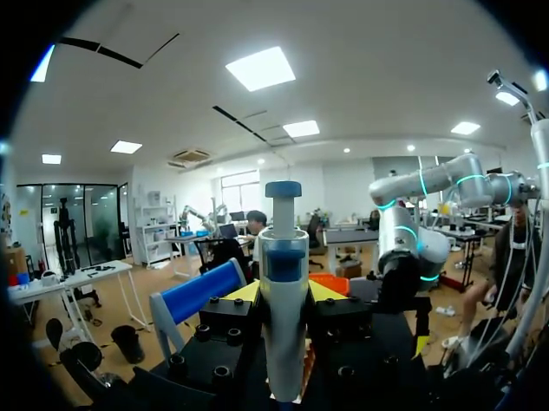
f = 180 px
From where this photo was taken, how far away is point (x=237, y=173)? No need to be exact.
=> 6.3 metres
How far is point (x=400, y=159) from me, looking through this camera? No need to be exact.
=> 4.7 metres
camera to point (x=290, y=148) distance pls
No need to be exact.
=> 4.2 metres
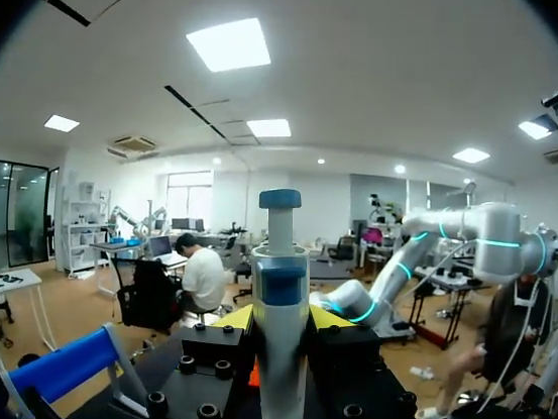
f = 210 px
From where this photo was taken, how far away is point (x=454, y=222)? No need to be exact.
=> 0.4 metres
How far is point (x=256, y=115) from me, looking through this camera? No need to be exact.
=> 2.8 metres
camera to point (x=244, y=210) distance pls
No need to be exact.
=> 5.5 metres
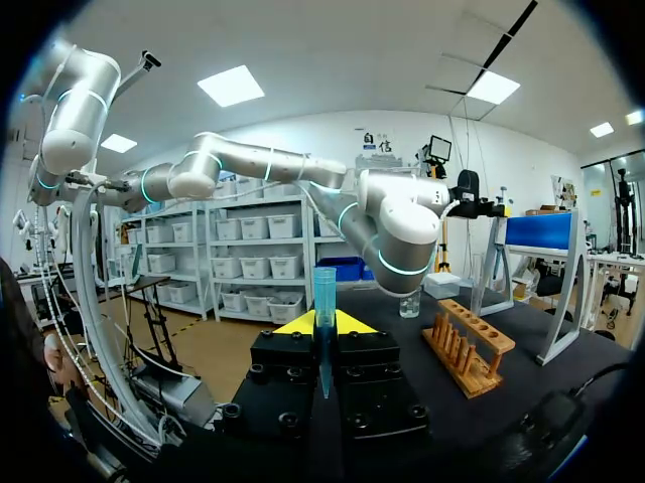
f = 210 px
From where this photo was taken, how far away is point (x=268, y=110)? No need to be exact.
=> 2.4 metres
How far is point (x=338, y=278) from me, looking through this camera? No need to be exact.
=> 2.0 metres
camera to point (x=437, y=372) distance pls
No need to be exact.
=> 0.3 metres
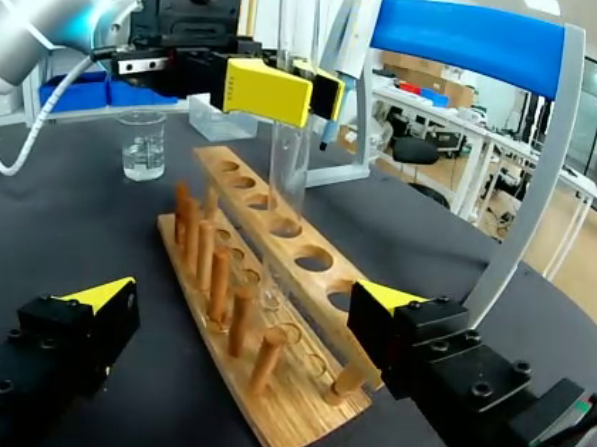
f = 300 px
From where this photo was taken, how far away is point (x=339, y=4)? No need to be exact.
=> 2.4 metres
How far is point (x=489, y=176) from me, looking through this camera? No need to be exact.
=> 3.1 metres
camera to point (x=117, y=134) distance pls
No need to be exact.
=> 0.5 metres
